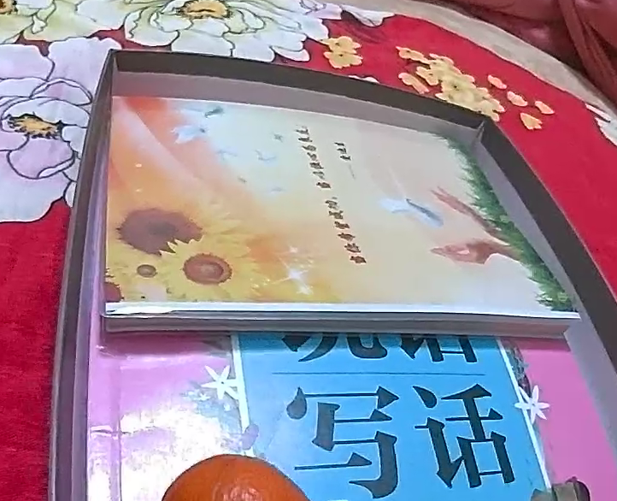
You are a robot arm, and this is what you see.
1. For this image, determine the depth of the point at x=164, y=87. Round it.
25 centimeters
2. Which of these two is further from the camera: the point at x=372, y=349, the point at x=598, y=120?
The point at x=598, y=120
3. Depth to the point at x=509, y=23, please. Round it.
69 centimeters
4. which of the point at x=58, y=494 and the point at x=81, y=427 does the camera see from farther away
The point at x=81, y=427
5. distance from camera to the point at x=140, y=164? Round it.
21 centimeters
6. Distance, the point at x=509, y=23 to the point at x=58, y=494? Round it.
79 centimeters
7. Any idea how far the point at x=372, y=349 is from the point at x=140, y=164? Round it.
12 centimeters
